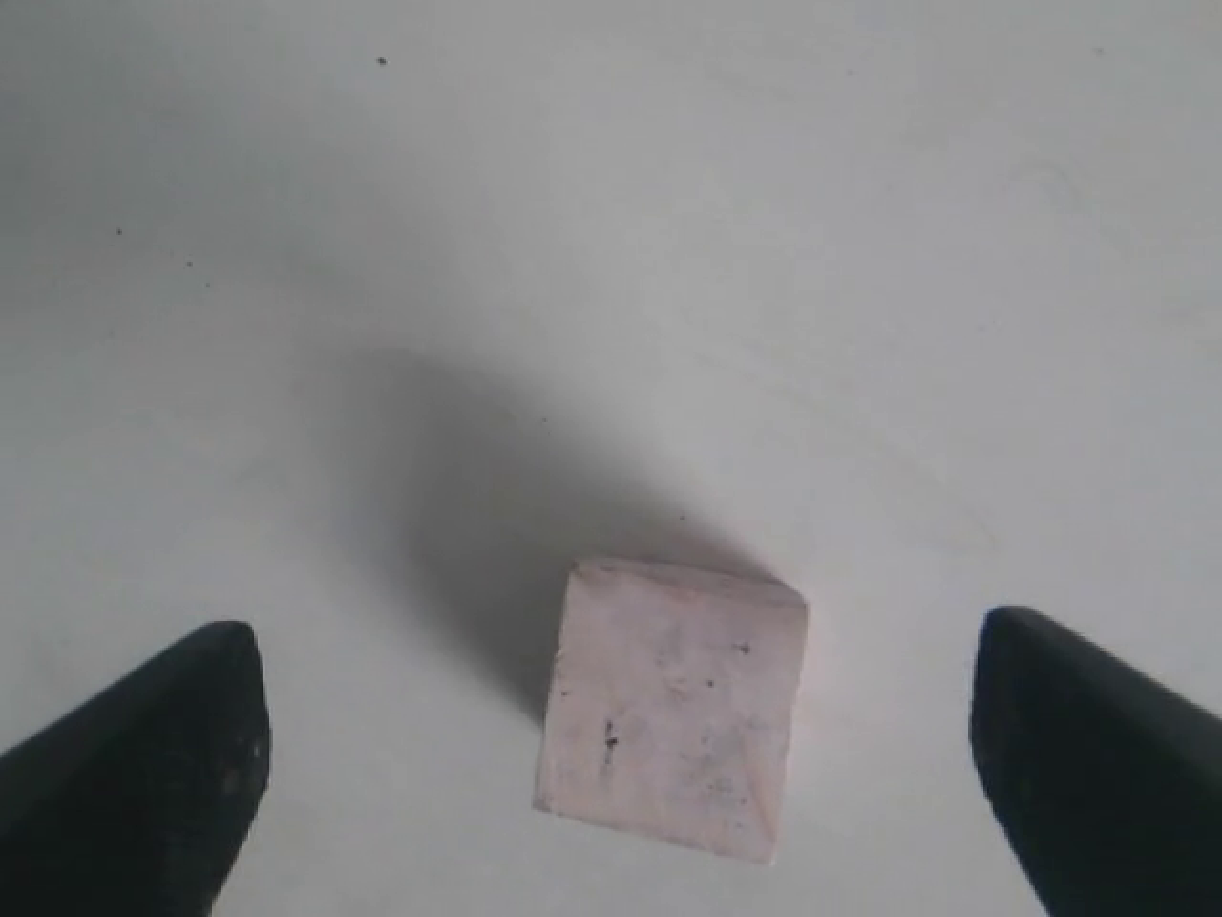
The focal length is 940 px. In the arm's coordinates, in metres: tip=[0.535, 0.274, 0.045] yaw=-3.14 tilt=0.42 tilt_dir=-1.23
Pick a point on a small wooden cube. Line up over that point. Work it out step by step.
Small wooden cube: at (676, 673)
Spot straight below the gripper: (644, 635)
Gap right in the image ≈ 0.006 m
Gap up in the image ≈ -0.006 m
Image right, in the arm's axes = (cos(yaw), sin(yaw)) = (cos(-3.14), sin(-3.14)) = (-1.000, -0.002)
Image up, in the arm's axes = (-sin(yaw), cos(yaw)) = (0.002, -1.000)
Move = gap right × image right + gap up × image up = 0.006 × (-1.000, -0.002) + (-0.006) × (0.002, -1.000) = (-0.006, 0.006) m
Target = tip + move = (0.535, 0.274) + (-0.006, 0.006) = (0.529, 0.280) m
Distance to move = √((-0.006)² + 0.006²) = 0.008 m
Lined up before moving (within 0.02 m)? 0.008 < 0.02, so yes
